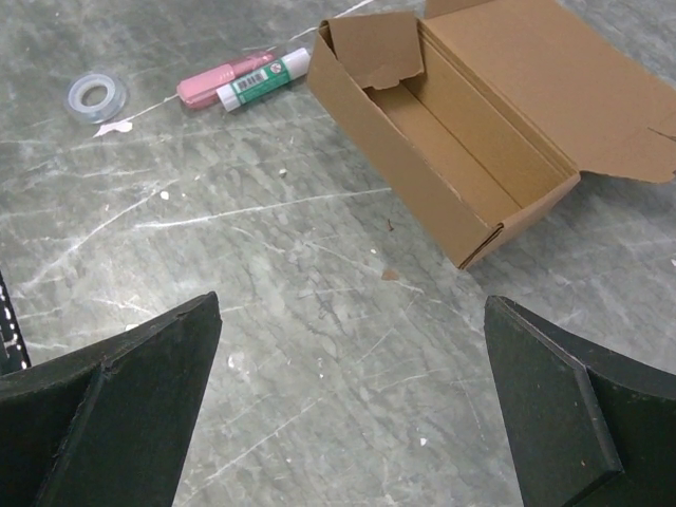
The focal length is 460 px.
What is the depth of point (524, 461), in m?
0.113
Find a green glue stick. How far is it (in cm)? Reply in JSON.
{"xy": [284, 69], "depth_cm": 37.7}
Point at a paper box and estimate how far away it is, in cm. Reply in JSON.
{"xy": [487, 100], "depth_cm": 34.2}
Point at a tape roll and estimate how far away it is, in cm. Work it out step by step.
Pixel: (95, 113)
Opposite edges: (68, 92), (124, 103)
Apparent size = √((124 - 68)² + (103 - 92)²) = 57 px
True size ≈ 5.1 cm
Distance from the camera = focal length · true size / apparent size = 460 · 5.1 / 57 = 41.2 cm
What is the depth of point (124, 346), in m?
0.099
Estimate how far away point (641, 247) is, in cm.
33.4
